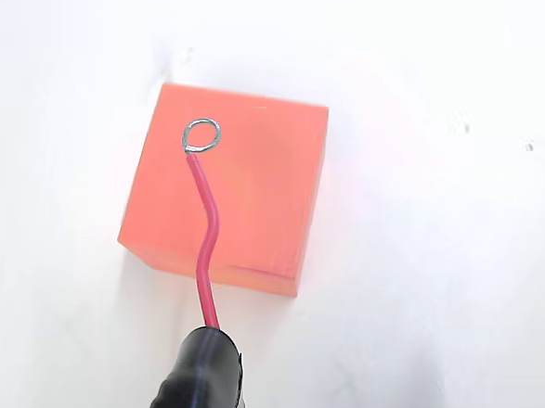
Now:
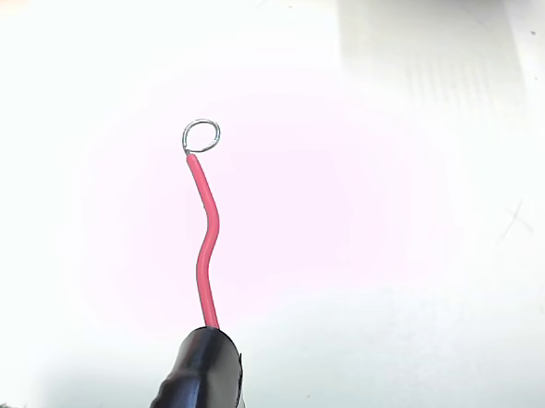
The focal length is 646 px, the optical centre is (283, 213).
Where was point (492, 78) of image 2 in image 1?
out of view
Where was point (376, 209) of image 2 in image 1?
out of view
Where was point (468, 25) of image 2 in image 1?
out of view
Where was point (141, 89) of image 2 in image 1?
out of view
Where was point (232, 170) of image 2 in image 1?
out of view
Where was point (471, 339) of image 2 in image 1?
out of view
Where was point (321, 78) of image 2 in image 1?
out of view
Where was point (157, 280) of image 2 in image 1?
out of view
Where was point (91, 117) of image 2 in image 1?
out of view
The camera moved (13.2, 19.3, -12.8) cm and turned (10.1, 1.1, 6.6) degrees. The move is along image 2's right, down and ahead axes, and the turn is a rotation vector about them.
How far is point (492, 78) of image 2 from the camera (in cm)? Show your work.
Same point in image 1: out of view, so can't triangulate
Depth ≈ 23.9 cm
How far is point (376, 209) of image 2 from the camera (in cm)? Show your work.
Same point in image 1: out of view, so can't triangulate
Depth ≈ 21.7 cm
